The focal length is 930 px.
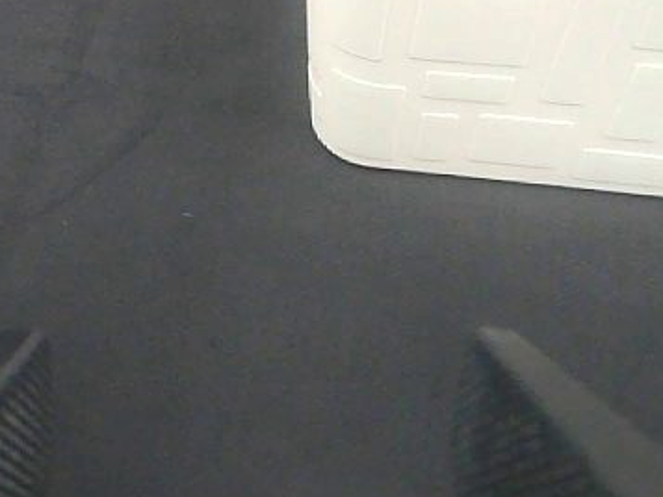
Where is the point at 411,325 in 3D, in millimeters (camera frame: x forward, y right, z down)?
(409, 34, 33)

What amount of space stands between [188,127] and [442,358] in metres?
0.17

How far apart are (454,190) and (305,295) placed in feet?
0.31

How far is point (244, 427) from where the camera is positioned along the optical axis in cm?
37.8

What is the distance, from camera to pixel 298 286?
0.42m

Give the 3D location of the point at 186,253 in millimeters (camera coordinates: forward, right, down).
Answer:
(421, -66, 2)

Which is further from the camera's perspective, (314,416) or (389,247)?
(389,247)

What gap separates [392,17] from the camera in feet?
1.19

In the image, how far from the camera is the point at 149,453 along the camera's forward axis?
0.37m

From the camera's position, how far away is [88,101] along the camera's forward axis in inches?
18.41

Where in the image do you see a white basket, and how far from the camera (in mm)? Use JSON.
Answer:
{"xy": [550, 23], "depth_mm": 359}

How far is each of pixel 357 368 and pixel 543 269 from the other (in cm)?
9.9

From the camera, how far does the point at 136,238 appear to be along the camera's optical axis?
424 millimetres

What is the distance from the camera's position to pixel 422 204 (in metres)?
0.45

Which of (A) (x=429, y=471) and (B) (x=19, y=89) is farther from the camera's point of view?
(B) (x=19, y=89)

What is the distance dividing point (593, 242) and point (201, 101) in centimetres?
20.2

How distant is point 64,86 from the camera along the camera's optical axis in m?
0.47

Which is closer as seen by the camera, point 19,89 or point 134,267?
point 134,267
